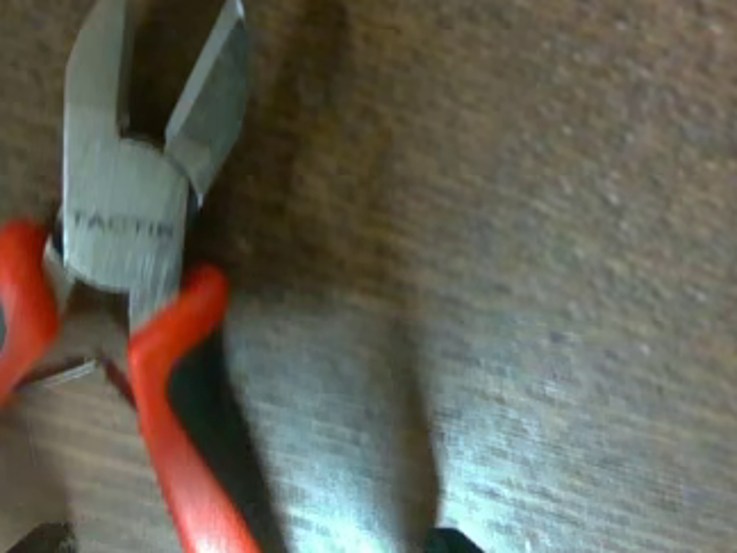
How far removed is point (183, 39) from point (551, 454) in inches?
2.72

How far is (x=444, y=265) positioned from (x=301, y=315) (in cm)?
1.8

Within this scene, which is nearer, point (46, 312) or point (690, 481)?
point (46, 312)

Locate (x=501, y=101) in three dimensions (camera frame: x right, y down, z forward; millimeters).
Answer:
(14, -19, 85)

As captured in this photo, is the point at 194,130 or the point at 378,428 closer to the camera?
the point at 194,130

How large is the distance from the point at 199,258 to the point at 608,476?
62 mm

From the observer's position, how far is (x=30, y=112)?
76 millimetres

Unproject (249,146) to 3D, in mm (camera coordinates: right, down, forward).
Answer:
(-13, -14, 80)

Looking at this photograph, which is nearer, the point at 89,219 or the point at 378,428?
the point at 89,219

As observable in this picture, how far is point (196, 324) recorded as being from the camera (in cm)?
7.9

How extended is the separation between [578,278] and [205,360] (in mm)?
45

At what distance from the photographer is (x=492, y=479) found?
101mm

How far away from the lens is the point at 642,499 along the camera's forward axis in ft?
0.347

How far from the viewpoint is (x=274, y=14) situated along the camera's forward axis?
0.077 meters

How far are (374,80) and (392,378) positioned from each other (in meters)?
0.036

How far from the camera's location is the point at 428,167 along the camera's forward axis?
3.37 inches

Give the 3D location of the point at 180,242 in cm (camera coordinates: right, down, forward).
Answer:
(-2.0, -0.4, 7.6)

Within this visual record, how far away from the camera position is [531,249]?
91mm

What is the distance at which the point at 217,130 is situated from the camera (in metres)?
0.075

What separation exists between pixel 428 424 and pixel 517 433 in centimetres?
1.2

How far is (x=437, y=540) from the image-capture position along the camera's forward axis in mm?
89
